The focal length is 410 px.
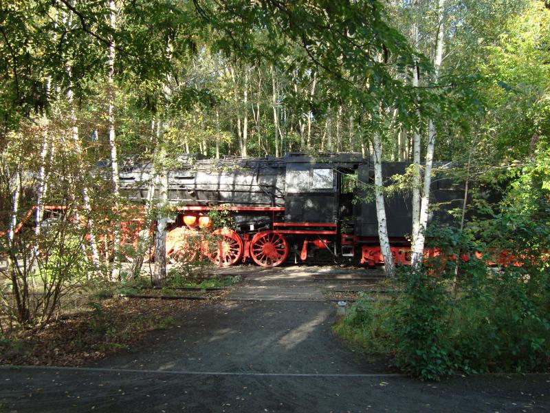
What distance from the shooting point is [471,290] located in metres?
4.62

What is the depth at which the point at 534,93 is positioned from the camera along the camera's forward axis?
8758mm

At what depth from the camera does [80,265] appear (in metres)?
6.14

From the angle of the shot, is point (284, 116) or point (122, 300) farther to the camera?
point (284, 116)

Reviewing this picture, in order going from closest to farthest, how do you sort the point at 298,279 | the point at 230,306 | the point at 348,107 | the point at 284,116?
the point at 348,107 < the point at 230,306 < the point at 298,279 < the point at 284,116

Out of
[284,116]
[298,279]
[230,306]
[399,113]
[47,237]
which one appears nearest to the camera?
[399,113]

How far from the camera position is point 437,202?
1230 cm

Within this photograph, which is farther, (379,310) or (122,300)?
(122,300)

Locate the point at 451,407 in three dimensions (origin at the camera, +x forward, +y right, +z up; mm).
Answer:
(3830, 1649, -1880)

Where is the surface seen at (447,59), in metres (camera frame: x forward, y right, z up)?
(16.58, 6.97, 5.94)

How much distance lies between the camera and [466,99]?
4016mm

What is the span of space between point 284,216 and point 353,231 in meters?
2.17

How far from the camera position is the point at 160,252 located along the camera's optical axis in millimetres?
10023

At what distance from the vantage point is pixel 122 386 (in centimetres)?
438

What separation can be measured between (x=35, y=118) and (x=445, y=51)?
13.9 m

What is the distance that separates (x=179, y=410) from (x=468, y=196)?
35.6 ft

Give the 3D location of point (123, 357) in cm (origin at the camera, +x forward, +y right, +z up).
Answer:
(553, -205, -204)

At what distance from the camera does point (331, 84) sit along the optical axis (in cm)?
489

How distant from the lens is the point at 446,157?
14109 mm

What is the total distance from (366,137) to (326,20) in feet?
4.56

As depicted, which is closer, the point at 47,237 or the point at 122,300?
the point at 47,237

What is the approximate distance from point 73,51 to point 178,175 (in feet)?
27.7

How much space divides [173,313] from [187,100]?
4.14 m
